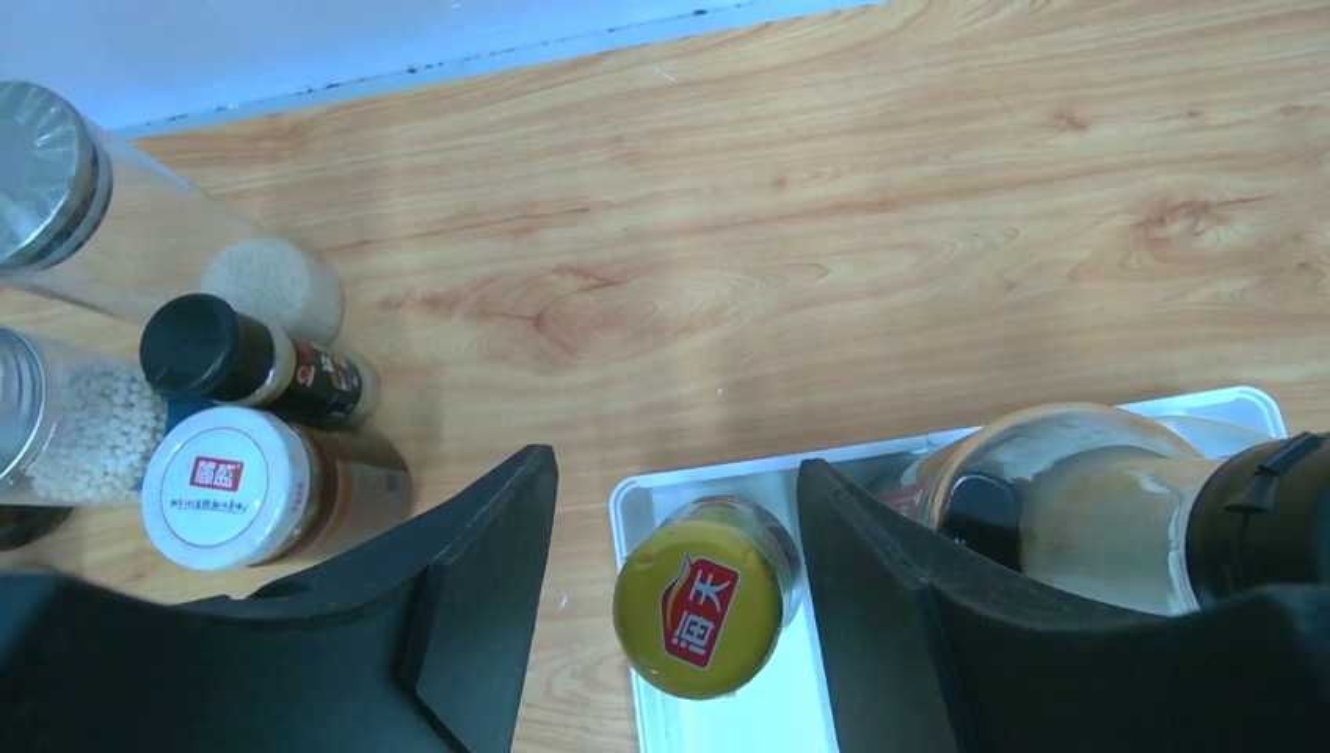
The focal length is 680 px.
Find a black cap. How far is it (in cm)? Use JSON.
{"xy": [206, 345], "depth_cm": 25.4}
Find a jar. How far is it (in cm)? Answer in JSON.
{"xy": [118, 239], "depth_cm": 23.8}
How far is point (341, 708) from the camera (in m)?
0.059
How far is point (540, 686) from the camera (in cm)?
31.4
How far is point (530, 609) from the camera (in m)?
0.130
